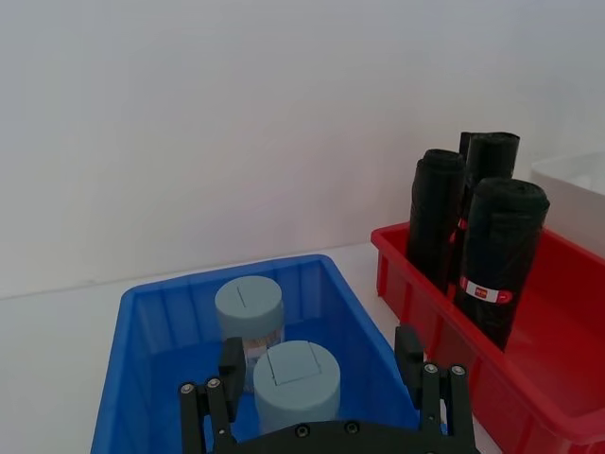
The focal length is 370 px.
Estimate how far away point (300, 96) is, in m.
0.391
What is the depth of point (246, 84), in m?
0.370
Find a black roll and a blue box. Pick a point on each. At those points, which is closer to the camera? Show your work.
Black roll: pixel (509, 208), depth ~ 21.9 cm
Blue box: pixel (166, 338), depth ~ 31.2 cm
Compare the depths: 21.9 < 31.2
Closer: black roll
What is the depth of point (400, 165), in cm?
46.2
